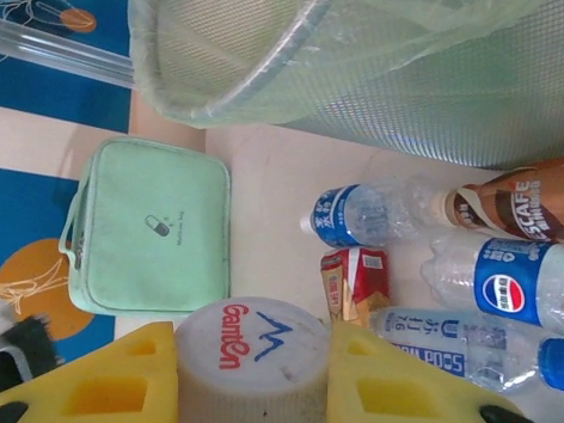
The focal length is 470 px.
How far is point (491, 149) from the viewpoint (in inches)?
12.82

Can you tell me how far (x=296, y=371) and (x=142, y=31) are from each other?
0.310 meters

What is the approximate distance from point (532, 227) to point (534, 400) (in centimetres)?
13.1

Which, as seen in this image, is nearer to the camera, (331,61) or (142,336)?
(142,336)

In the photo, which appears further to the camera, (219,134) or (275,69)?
(219,134)

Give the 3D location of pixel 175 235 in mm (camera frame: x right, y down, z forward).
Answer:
(-159, 36, 690)

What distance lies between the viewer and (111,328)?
2.521 ft

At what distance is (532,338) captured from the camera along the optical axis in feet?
1.083

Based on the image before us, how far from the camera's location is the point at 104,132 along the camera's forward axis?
2.764ft

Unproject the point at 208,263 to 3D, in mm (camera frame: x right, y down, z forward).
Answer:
(-113, 79, 716)

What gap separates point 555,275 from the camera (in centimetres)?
31.0

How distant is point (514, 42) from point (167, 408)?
0.231m

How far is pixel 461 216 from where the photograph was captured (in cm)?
38.8

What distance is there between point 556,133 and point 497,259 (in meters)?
0.092

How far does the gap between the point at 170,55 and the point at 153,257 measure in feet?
1.307

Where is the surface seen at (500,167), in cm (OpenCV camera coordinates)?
(16.5, -3.4, 36.7)

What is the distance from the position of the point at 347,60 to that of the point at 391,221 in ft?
0.866

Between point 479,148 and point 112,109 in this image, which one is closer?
point 479,148

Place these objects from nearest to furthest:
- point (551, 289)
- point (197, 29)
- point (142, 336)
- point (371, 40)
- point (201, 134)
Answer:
point (142, 336), point (371, 40), point (551, 289), point (197, 29), point (201, 134)

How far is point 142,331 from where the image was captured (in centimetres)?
8.6

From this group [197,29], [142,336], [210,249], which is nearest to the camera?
[142,336]

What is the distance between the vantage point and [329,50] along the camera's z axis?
0.179m

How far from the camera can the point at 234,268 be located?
2.406 feet
